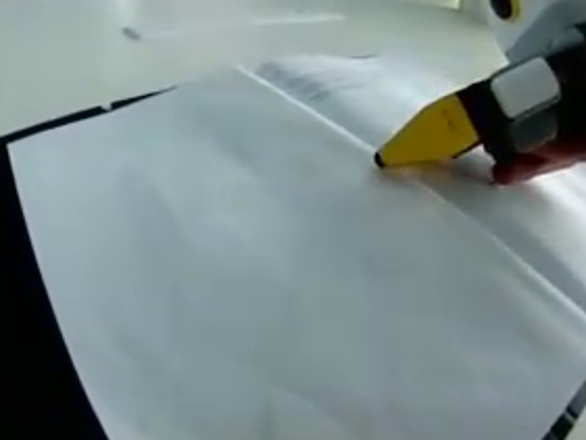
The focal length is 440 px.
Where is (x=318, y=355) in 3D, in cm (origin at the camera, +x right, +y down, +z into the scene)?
(0.9, 4.7, 14.8)

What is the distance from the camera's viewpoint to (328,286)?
17.3 cm

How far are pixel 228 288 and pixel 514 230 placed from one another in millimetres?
148

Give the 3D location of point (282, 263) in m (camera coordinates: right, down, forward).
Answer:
(-0.004, 0.018, 0.180)

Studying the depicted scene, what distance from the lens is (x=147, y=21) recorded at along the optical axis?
18.61 inches

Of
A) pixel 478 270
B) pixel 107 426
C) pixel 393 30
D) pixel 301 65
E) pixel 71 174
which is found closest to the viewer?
pixel 107 426

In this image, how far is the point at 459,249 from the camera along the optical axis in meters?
0.194

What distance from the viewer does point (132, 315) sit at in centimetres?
15.2

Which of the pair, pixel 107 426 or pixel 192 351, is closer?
pixel 107 426

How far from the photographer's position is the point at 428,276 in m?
0.181

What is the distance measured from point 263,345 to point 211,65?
281 mm

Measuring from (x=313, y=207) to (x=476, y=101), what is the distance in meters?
0.096

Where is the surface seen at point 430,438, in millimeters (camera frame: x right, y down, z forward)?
(46, 70, 126)

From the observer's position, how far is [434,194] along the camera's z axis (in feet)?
0.733

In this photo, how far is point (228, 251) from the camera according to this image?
0.600 ft

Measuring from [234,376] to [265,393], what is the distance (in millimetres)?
12

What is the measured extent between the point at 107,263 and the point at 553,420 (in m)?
0.189

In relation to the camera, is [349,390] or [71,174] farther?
[71,174]

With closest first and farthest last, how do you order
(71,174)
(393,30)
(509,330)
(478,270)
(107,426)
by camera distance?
(107,426) → (509,330) → (478,270) → (71,174) → (393,30)

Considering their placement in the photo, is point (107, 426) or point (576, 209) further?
point (576, 209)

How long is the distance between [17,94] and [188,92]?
151mm

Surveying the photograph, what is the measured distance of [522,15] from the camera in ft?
0.707

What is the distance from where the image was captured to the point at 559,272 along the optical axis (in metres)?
0.189
